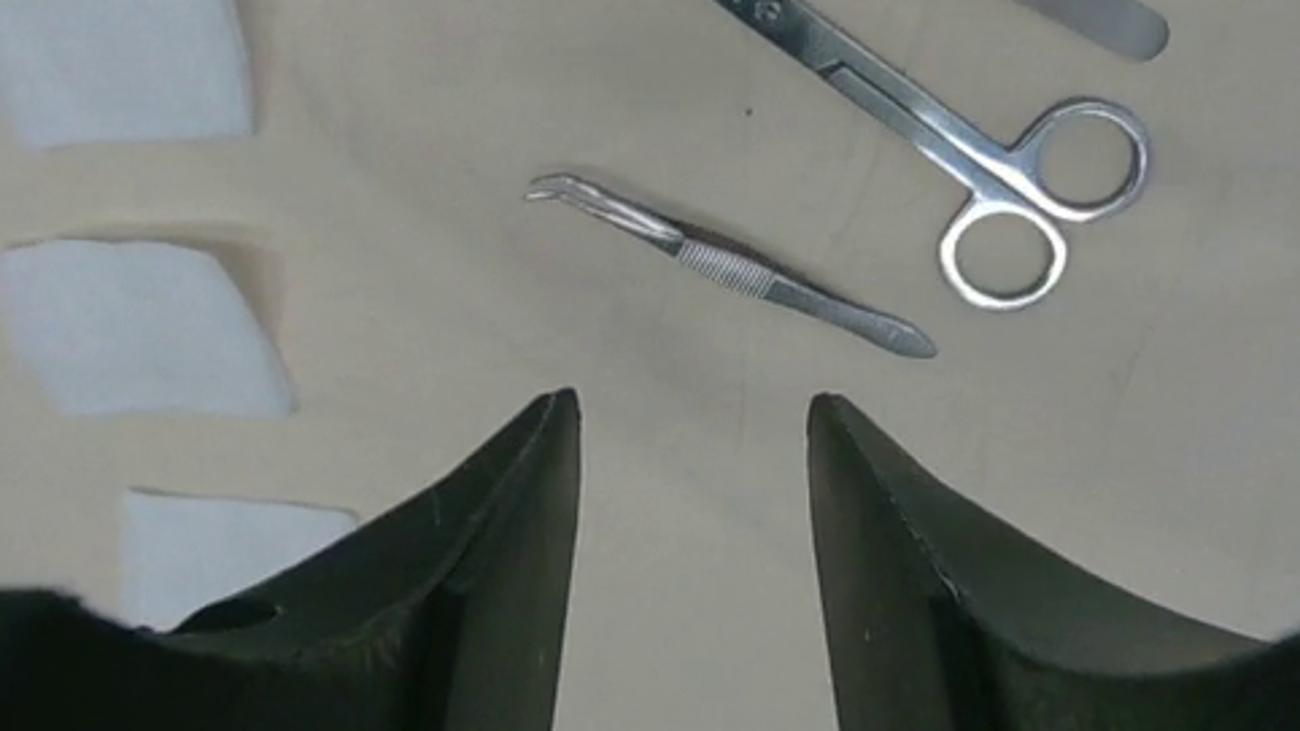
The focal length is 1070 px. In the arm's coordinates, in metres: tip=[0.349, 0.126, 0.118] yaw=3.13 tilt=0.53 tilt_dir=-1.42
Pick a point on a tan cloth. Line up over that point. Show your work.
Tan cloth: at (1263, 368)
Spot straight below the gripper: (737, 215)
Error right in the picture ≈ 0.124 m
Error up in the picture ≈ -0.035 m
Picture right, in the arm's axes = (cos(yaw), sin(yaw)) = (cos(3.13), sin(3.13)) = (-1.000, 0.012)
Picture up, in the arm's axes = (-sin(yaw), cos(yaw)) = (-0.012, -1.000)
Move = error right × picture right + error up × picture up = 0.124 × (-1.000, 0.012) + (-0.035) × (-0.012, -1.000) = (-0.124, 0.036) m
Target = tip + move = (0.349, 0.126) + (-0.124, 0.036) = (0.225, 0.162) m
Length of the move = √((-0.124)² + 0.036²) = 0.129 m
Already lined up (within 0.02 m)? 0.129 ≥ 0.02, so no
